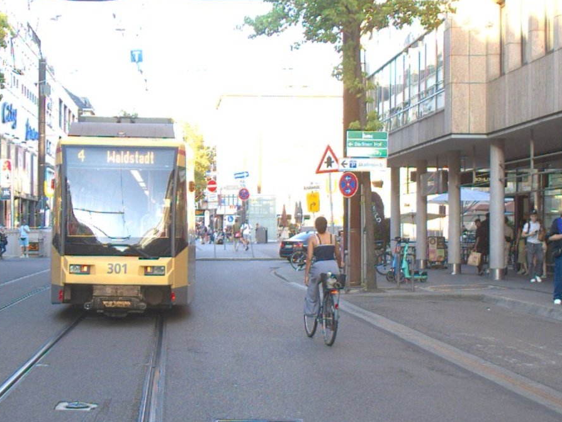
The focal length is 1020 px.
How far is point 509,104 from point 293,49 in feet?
18.9

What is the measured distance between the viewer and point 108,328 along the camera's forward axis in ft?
51.8

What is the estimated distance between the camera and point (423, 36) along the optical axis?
3253 cm

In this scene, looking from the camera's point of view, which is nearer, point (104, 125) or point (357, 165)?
point (104, 125)

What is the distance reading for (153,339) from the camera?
47.4 ft

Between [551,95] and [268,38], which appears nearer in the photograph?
[551,95]

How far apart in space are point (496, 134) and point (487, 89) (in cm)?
132

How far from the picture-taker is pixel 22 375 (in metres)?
10.7

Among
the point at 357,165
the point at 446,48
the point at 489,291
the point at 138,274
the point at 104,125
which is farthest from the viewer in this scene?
the point at 446,48

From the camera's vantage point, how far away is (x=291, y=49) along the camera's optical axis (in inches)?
1035

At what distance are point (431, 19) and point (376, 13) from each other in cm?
138

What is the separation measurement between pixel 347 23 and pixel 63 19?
24.2ft

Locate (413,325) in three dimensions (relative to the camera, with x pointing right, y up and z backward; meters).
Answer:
(2.22, -1.84, -17.19)

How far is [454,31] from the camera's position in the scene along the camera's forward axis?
28.6 metres

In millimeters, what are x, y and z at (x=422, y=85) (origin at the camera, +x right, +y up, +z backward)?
(4581, 3891, -33450)

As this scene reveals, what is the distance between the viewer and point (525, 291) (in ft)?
75.2

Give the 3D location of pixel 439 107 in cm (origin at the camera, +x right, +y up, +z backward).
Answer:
(464, 288, -3014)

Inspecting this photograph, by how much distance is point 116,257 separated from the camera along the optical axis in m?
15.9

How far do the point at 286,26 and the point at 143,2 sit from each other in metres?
6.83

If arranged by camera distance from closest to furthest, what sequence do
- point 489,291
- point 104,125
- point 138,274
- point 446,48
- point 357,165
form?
point 138,274, point 104,125, point 489,291, point 357,165, point 446,48

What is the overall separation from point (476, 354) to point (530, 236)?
48.7ft

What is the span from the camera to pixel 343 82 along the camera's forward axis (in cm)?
2605

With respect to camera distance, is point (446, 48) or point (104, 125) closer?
point (104, 125)
